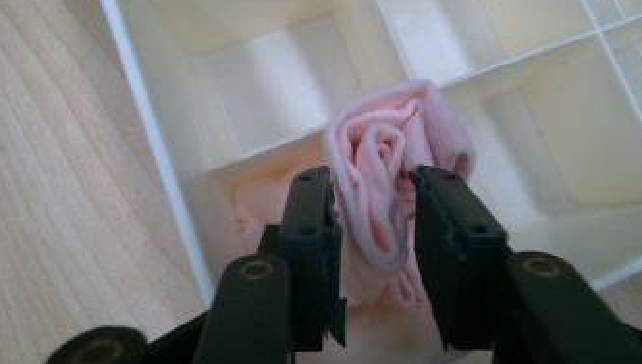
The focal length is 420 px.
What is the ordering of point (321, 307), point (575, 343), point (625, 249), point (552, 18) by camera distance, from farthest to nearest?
point (552, 18), point (625, 249), point (321, 307), point (575, 343)

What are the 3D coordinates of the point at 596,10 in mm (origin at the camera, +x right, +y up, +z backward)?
(122, 76, -176)

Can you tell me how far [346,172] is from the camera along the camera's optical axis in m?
0.094

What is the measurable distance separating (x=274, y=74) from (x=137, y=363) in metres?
0.133

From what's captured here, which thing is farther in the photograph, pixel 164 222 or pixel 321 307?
pixel 164 222

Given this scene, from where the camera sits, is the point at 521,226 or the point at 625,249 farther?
the point at 521,226

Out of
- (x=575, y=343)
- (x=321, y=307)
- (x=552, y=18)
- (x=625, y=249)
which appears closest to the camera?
(x=575, y=343)

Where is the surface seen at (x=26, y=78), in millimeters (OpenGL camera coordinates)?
(-114, 40, -165)

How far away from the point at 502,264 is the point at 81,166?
15.3 centimetres

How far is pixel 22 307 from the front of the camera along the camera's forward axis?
15.4 cm

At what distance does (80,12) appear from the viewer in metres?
0.170

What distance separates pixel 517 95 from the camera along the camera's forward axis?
0.560 feet

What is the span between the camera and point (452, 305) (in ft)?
0.240

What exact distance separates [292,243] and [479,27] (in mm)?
149

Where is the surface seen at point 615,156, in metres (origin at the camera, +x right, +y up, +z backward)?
(0.102, 0.009, -0.139)

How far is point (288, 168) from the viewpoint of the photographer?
0.140 metres

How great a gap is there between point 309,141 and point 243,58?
7.1 cm

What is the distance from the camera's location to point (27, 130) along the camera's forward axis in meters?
0.163

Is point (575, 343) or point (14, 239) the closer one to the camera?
point (575, 343)

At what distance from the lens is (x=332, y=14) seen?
0.564 feet

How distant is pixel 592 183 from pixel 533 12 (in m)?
0.069

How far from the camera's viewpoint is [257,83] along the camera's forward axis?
16.9cm
